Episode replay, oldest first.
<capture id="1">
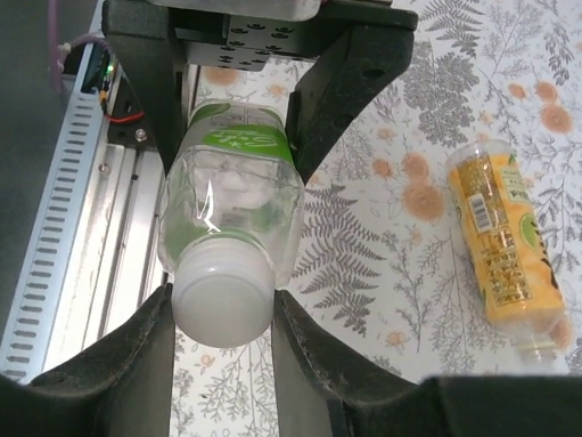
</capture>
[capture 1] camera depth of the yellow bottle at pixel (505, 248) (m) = 0.402
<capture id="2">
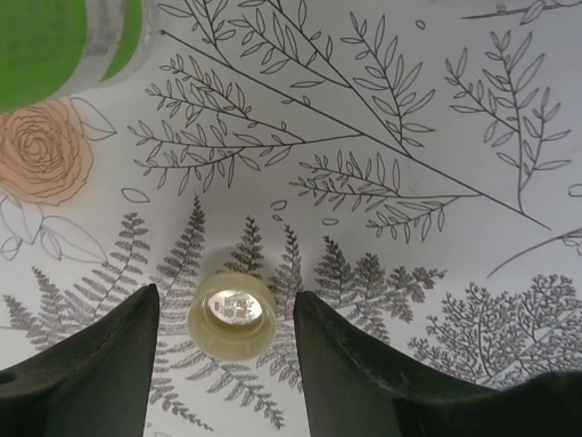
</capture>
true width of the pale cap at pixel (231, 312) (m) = 0.030
